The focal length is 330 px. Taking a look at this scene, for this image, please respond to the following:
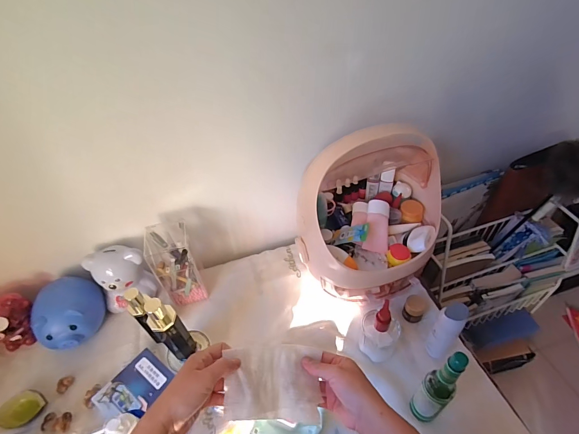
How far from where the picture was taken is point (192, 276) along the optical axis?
76.8 cm

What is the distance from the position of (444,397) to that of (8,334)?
86.9 cm

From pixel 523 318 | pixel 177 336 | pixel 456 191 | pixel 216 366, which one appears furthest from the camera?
pixel 523 318

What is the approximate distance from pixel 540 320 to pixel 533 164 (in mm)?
926

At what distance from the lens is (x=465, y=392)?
2.031 feet

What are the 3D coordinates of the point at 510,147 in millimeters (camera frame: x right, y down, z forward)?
(648, -203, 962)

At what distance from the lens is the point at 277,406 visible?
0.433 meters

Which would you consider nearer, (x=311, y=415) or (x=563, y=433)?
(x=311, y=415)

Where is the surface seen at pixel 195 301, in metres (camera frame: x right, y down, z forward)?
(-0.234, 0.209, 0.813)

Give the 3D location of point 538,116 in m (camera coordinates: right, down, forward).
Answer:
(0.700, -0.282, 0.924)

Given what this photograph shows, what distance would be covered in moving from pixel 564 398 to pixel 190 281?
1.550m

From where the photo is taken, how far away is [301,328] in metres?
0.742

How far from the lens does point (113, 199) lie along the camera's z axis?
1.289 m

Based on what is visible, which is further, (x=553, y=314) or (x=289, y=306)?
(x=553, y=314)

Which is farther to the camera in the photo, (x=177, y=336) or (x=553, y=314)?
(x=553, y=314)

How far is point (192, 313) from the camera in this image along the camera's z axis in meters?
0.789

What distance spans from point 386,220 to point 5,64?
103.4 centimetres

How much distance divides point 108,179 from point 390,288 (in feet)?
3.524

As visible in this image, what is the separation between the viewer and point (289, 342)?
726mm

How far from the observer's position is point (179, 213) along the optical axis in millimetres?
791

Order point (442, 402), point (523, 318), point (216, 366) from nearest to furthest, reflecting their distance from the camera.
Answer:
1. point (216, 366)
2. point (442, 402)
3. point (523, 318)

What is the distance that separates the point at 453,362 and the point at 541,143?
2.818ft

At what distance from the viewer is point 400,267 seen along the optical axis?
2.197ft
